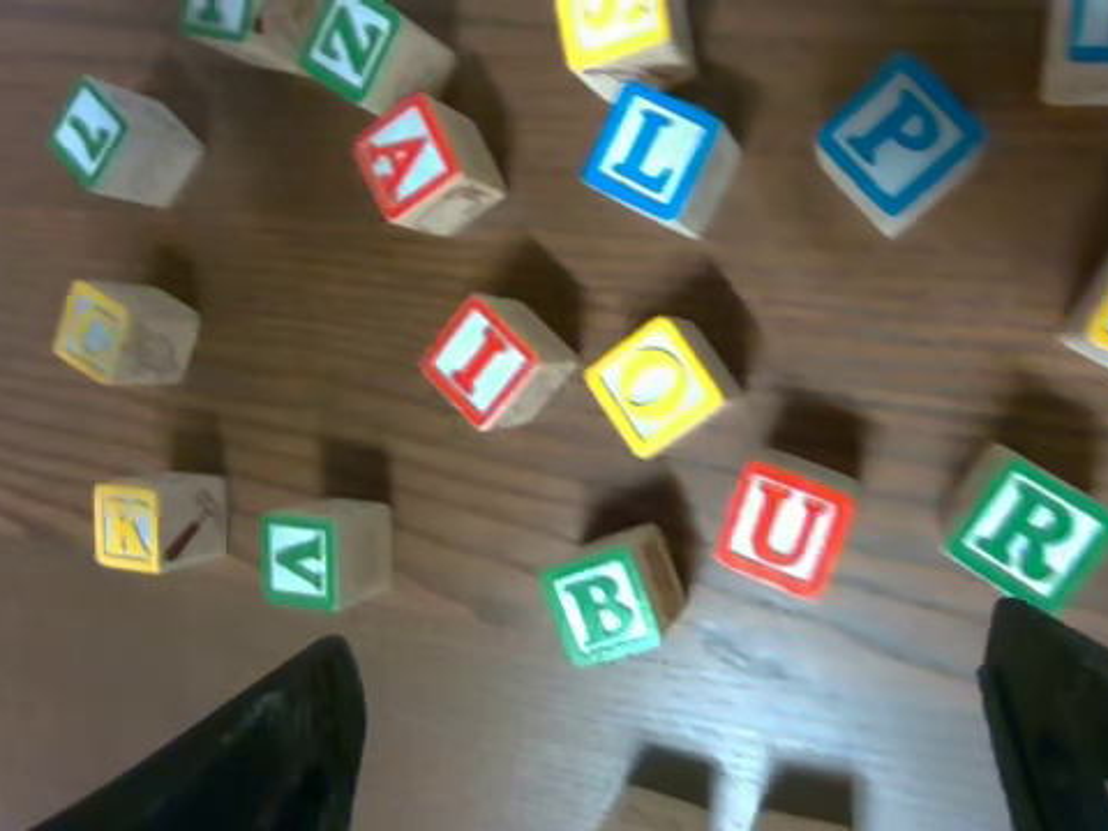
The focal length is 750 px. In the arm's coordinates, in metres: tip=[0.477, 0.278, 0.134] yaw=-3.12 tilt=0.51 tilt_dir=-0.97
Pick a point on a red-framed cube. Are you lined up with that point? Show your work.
Red-framed cube: pixel (792, 504)
Where the gripper would land: (771, 542)
Gap right in the picture: about 0.006 m
Gap up in the picture: about 0.010 m
Picture right, in the arm's axes = (cos(yaw), sin(yaw)) = (cos(-3.12), sin(-3.12)) = (-1.000, -0.022)
Picture up, in the arm's axes = (-sin(yaw), cos(yaw)) = (0.022, -1.000)
Move = gap right * picture right + gap up * picture up = 0.006 * (-1.000, -0.022) + 0.010 * (0.022, -1.000) = (-0.006, -0.010) m
New position = tip + move = (0.477, 0.278) + (-0.006, -0.010) = (0.471, 0.268) m
Distance to move = sqrt((-0.006)^2 + (-0.010)^2) = 0.012 m
Lined up (within 0.02 m)? 0.012 < 0.02, so yes
